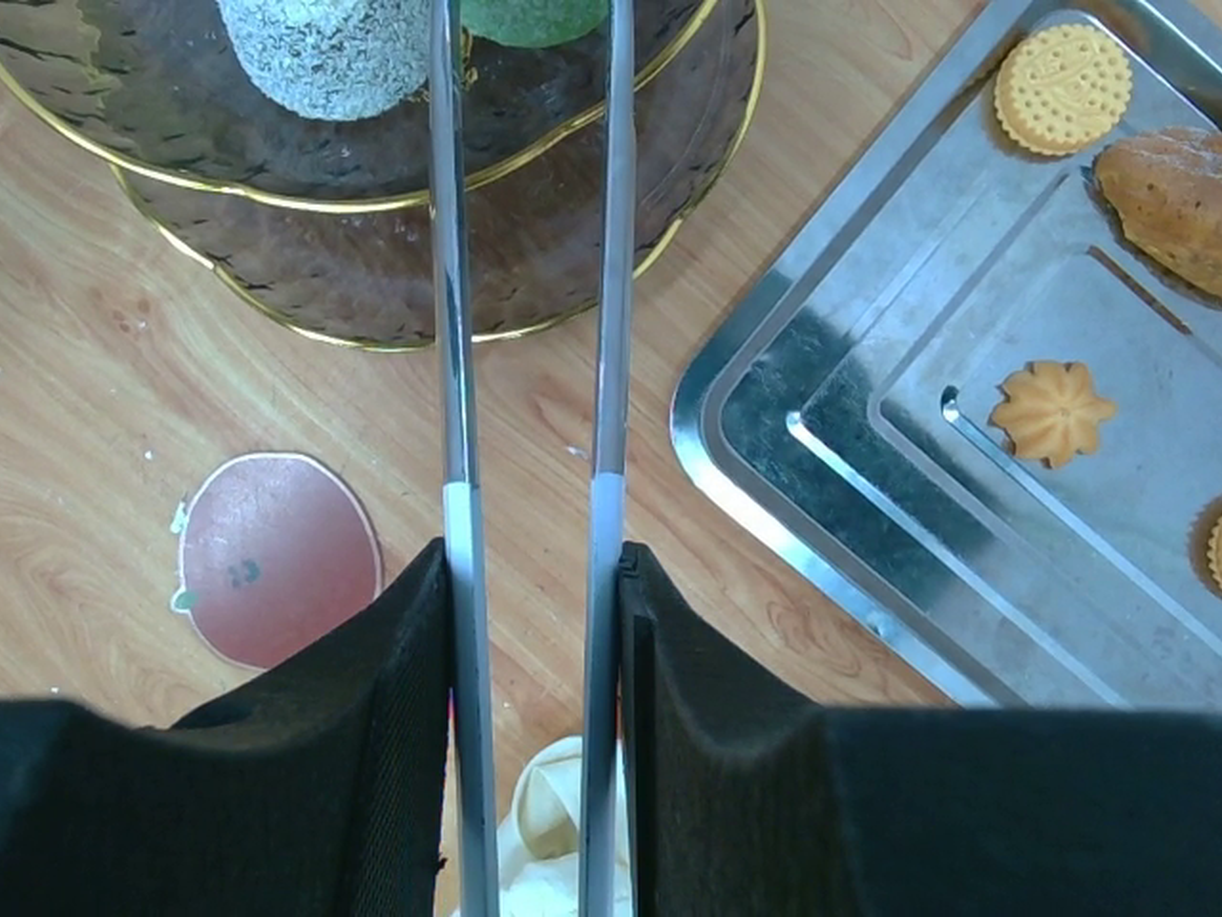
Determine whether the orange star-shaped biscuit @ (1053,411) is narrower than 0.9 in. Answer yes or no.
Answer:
No
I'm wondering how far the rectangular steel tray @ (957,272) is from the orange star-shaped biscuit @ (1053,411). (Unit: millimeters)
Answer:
Roughly 66 mm
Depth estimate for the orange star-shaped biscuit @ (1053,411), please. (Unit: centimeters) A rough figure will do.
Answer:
Roughly 32 cm
